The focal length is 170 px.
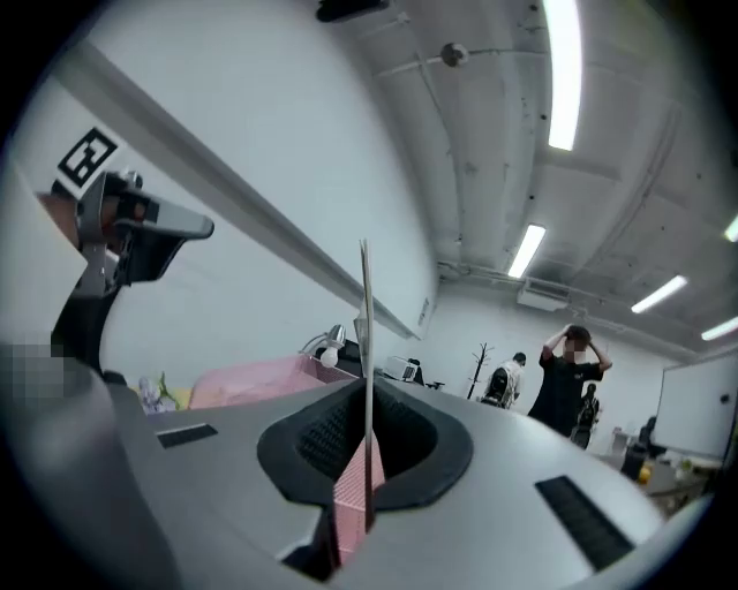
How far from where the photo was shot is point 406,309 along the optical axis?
102.60 inches

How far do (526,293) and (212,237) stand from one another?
4.407 meters

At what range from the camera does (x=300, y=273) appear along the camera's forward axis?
1128 millimetres

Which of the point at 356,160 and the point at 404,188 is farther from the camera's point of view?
the point at 404,188

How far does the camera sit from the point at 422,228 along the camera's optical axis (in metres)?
2.532

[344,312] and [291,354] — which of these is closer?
[291,354]

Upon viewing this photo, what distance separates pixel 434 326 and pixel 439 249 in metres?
1.899

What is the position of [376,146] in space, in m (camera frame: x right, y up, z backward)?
(0.056, 1.273, -1.252)

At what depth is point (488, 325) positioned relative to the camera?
3.481m

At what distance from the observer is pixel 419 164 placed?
1.868 meters

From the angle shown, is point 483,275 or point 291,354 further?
point 483,275

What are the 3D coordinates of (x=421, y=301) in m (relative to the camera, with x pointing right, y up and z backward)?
(0.976, -0.156, -3.229)

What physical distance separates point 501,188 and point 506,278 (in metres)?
2.092

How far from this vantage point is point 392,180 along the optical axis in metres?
1.564

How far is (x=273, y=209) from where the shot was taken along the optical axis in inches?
29.95

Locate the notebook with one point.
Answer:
(364, 345)

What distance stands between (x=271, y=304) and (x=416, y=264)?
7.006 feet

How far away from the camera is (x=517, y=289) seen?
3.336 metres
